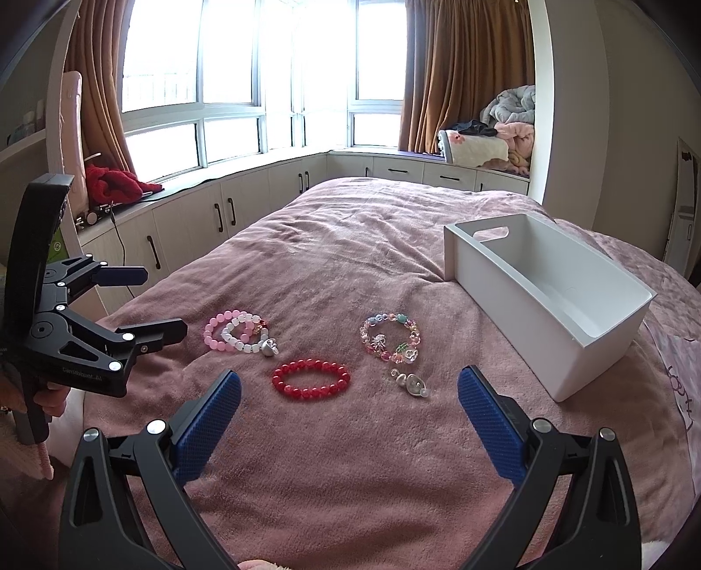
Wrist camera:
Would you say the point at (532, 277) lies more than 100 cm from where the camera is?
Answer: no
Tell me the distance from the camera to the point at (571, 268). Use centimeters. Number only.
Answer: 30.6
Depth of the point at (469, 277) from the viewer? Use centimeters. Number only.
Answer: 37.5
